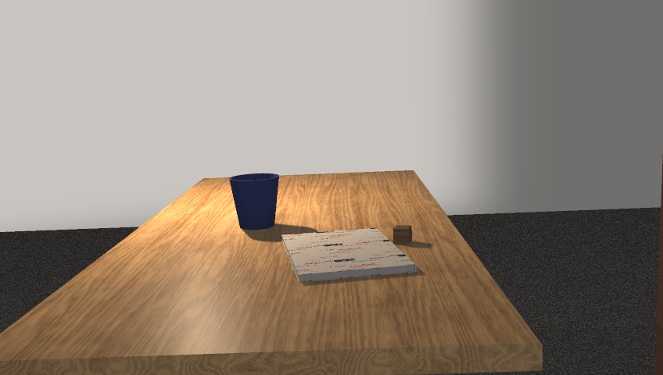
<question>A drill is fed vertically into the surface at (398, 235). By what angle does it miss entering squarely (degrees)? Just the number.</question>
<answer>90</answer>
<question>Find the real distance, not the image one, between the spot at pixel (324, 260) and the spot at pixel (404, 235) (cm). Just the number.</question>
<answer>17.2</answer>
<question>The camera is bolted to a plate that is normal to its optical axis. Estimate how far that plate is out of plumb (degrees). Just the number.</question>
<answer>9</answer>
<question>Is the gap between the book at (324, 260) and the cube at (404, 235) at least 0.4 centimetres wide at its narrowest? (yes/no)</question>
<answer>Yes</answer>
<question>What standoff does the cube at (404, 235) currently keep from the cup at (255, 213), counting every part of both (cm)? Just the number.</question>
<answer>25.0</answer>
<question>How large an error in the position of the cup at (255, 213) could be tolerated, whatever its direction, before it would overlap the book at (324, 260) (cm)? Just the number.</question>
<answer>10.3</answer>
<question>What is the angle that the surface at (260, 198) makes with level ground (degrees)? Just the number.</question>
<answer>81</answer>
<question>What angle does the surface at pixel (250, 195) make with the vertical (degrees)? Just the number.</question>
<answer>9</answer>
